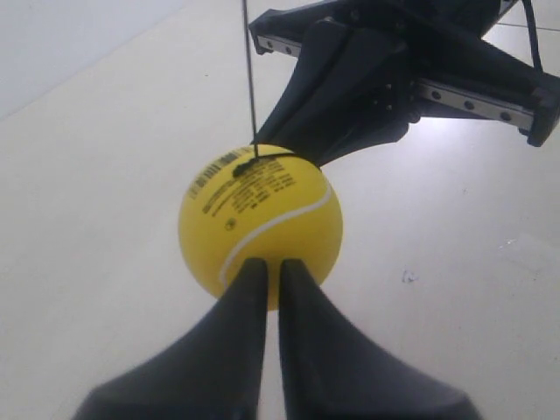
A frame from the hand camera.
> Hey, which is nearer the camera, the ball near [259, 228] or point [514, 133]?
The ball near [259, 228].
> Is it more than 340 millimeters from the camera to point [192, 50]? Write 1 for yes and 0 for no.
1
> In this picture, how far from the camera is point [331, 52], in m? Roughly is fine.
0.17 meters.
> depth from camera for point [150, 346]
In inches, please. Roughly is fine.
12 inches.
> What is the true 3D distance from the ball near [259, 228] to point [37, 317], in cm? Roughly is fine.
28 centimeters.
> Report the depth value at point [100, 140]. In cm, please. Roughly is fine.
51 centimeters.
